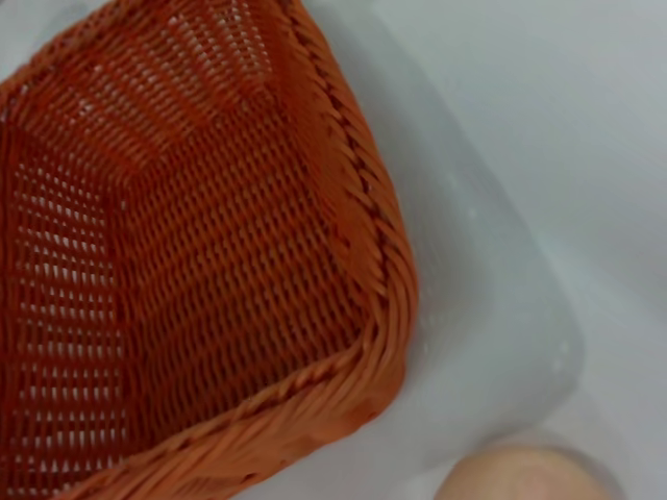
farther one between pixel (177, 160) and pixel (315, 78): pixel (177, 160)
